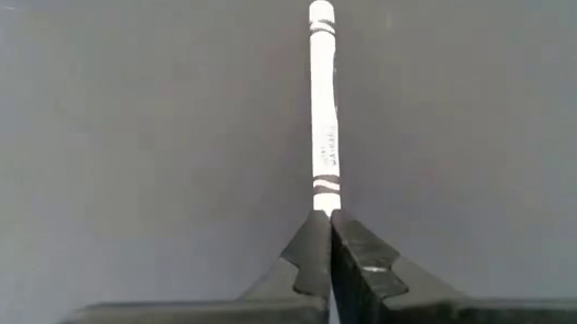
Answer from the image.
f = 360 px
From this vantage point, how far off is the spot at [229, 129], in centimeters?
15 centimeters
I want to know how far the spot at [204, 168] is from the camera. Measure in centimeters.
15 centimeters
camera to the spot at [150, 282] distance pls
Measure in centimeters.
15 centimeters
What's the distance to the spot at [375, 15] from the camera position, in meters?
0.14 meters
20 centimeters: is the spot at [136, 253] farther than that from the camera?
no
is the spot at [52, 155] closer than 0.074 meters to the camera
no
